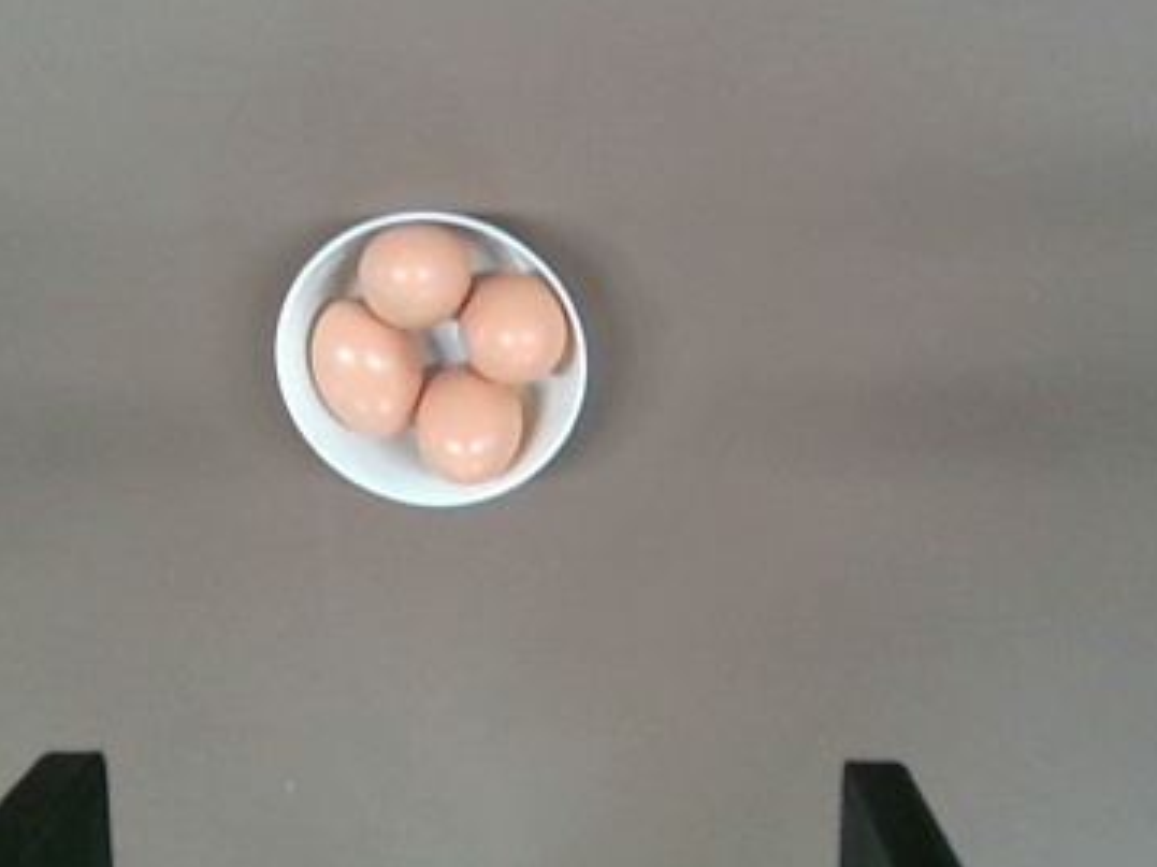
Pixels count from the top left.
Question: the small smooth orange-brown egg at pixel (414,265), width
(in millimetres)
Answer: Just about 41 mm.

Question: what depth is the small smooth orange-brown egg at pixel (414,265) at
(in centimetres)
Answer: 46.0 cm from the camera.

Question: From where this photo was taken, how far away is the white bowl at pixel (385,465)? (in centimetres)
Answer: That's 50.3 cm.

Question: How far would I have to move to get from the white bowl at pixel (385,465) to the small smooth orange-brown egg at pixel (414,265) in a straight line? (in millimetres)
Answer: approx 91 mm

